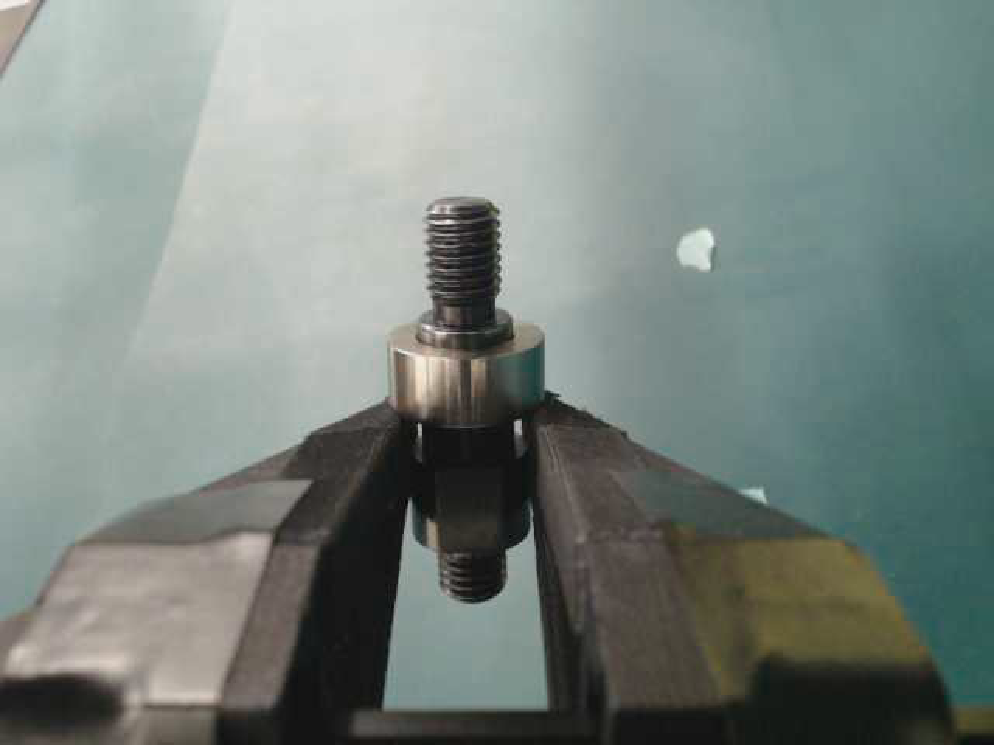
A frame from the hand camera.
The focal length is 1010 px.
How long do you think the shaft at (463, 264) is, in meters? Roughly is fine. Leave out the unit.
0.02
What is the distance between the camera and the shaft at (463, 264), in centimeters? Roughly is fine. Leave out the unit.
15
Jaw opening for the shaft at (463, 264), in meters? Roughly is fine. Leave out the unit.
0.01
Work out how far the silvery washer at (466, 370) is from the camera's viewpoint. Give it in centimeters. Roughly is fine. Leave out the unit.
14
